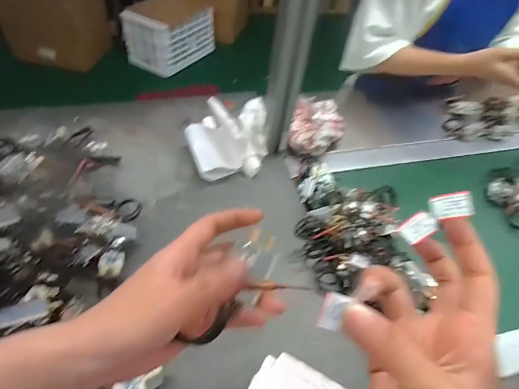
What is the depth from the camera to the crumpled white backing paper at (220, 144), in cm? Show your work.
Opposite edges: (213, 96), (213, 181)
Physical size across the view ≈ 15.4 cm
Apparent size = 181 - 96 = 85 px
Focal length ≈ 330 px
Depth = focal length * physical size / apparent size = 330 * 15.4 / 85 = 59.8 cm
